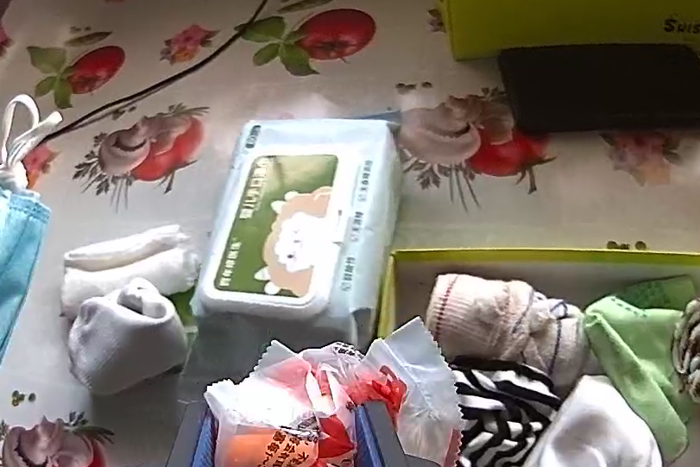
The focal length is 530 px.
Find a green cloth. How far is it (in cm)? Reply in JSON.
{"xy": [628, 326], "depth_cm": 21.3}
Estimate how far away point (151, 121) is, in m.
0.42
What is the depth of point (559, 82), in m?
0.30
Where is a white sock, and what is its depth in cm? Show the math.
Position in the image: (130, 334)
Endpoints: (105, 296), (141, 381)
Apparent size = √((141 - 105)² + (381 - 296)²) = 92 px
Physical size ≈ 5.2 cm
Depth = focal length × physical size / apparent size = 530 × 5.2 / 92 = 30.0 cm
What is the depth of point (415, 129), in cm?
33.6
